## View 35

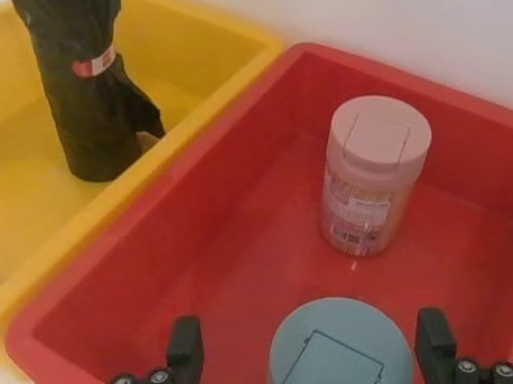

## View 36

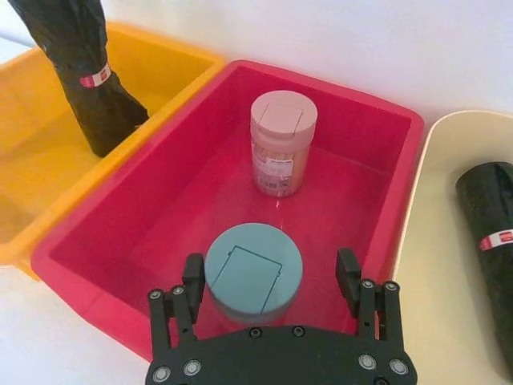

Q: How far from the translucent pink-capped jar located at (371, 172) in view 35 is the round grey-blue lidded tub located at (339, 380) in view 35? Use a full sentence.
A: The distance of the round grey-blue lidded tub located at (339, 380) in view 35 from the translucent pink-capped jar located at (371, 172) in view 35 is about 0.109 meters.
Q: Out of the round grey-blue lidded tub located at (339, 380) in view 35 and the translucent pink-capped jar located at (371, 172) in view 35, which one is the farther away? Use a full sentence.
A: Comparing the round grey-blue lidded tub located at (339, 380) in view 35 with the translucent pink-capped jar located at (371, 172) in view 35, the object at greater depth is the translucent pink-capped jar.
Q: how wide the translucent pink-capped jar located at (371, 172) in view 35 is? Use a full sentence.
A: The translucent pink-capped jar located at (371, 172) in view 35 is approximately 0.046 meters in width.
